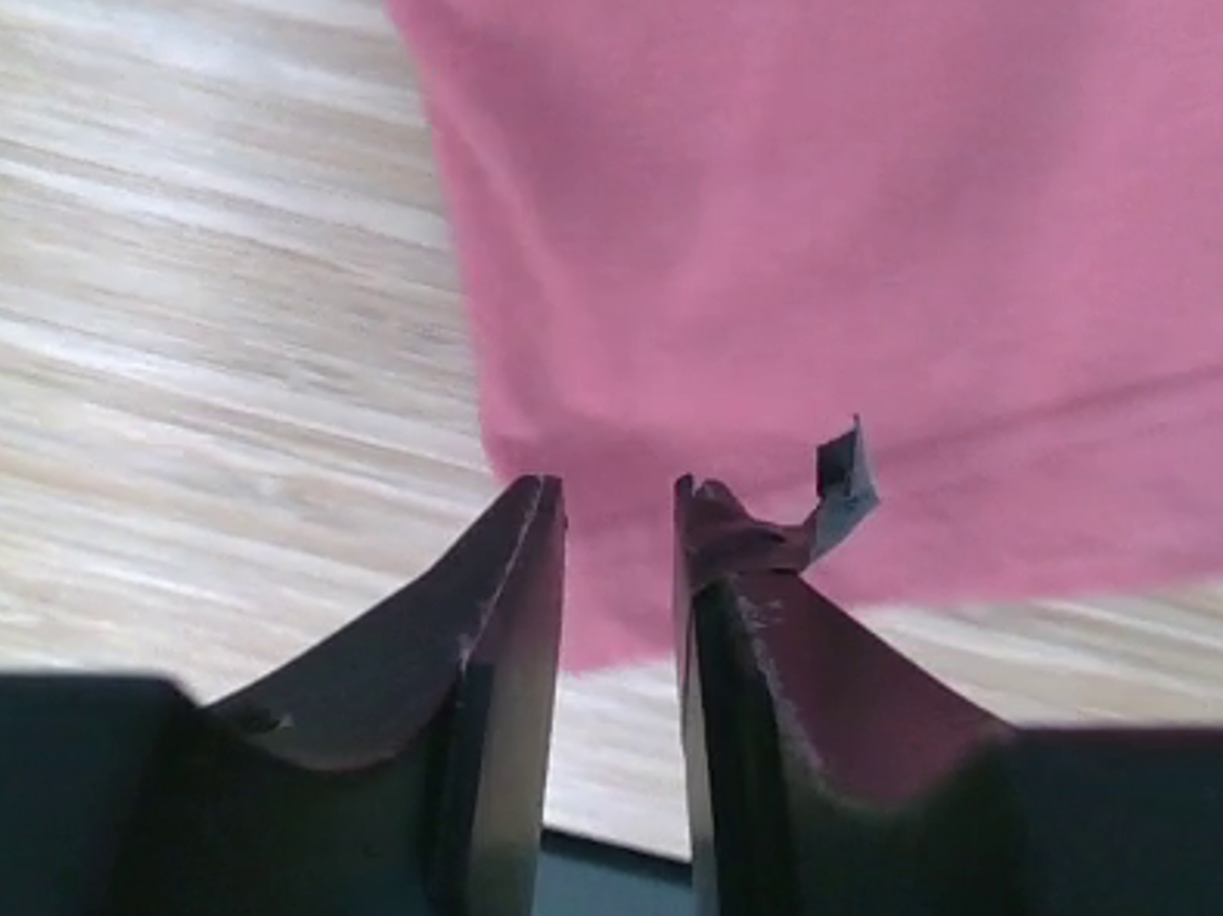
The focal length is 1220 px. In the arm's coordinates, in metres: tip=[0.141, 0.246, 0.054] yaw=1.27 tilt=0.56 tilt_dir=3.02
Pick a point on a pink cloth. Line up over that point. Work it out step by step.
Pink cloth: at (1053, 54)
Going straight down, the gripper lands at: (644, 411)
Gap right in the image: about 0.055 m
Gap up in the image: about 0.054 m
Image right, in the arm's axes = (cos(yaw), sin(yaw)) = (cos(1.27), sin(1.27)) = (0.296, 0.955)
Image up, in the arm's axes = (-sin(yaw), cos(yaw)) = (-0.955, 0.296)
Move = gap right * image right + gap up * image up = 0.055 * (0.296, 0.955) + 0.054 * (-0.955, 0.296) = (-0.035, 0.069) m
New position = tip + move = (0.141, 0.246) + (-0.035, 0.069) = (0.106, 0.315) m
Length of the move = sqrt((-0.035)^2 + 0.069^2) = 0.077 m
Lined up already (within 0.02 m)? 0.077 >= 0.02, so no
